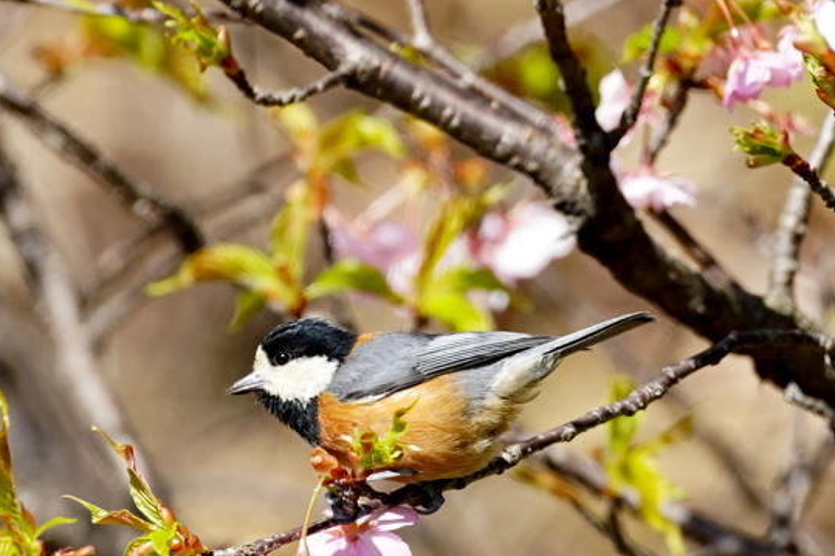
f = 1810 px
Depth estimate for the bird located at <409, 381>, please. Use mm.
Maybe 557 millimeters.
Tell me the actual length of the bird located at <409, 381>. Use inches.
Approximately 5.1 inches.
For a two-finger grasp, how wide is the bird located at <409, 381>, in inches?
Around 2.1 inches, I'd say.
